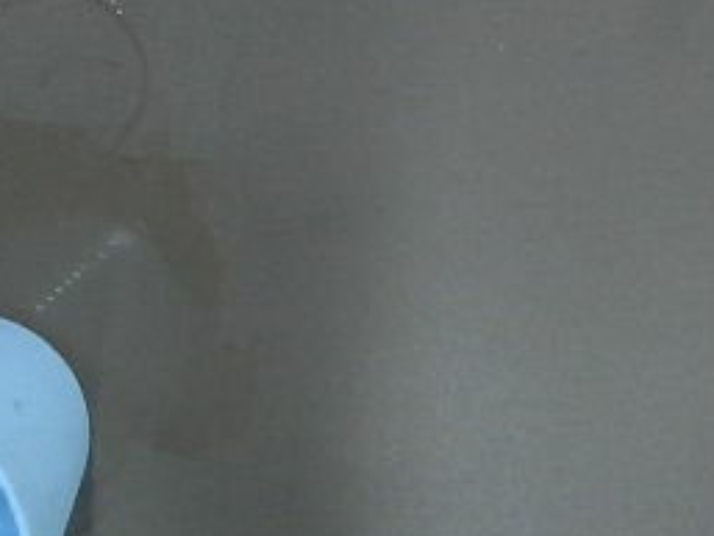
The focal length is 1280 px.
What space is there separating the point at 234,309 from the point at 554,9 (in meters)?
0.103

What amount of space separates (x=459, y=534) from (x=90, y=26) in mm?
150

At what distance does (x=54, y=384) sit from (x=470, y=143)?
0.359 ft

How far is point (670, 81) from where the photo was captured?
0.962 ft

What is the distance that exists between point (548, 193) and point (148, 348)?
0.335 feet

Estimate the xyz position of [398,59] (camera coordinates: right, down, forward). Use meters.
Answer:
(0.010, -0.048, 0.294)

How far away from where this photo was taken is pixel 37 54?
29.7cm

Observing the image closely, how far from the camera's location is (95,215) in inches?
11.99

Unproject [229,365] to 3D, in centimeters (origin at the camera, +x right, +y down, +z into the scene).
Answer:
(-3.1, 2.3, 31.1)

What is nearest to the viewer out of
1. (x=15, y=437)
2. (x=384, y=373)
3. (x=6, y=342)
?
(x=15, y=437)

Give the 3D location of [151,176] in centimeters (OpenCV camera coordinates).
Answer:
(-4.9, -2.2, 30.2)

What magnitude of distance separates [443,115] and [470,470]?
86mm

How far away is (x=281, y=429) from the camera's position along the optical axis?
12.37 inches

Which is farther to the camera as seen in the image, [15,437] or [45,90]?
[45,90]

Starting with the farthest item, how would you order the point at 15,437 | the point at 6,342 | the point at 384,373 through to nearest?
the point at 384,373
the point at 6,342
the point at 15,437

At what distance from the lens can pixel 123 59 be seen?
0.973ft

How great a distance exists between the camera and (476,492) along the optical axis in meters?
0.316

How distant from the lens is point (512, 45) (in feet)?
0.960

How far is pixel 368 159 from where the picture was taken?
30.0cm

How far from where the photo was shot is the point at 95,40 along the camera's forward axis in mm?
296

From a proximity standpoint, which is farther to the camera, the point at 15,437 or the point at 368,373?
the point at 368,373

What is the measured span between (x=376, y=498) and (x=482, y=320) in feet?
0.166
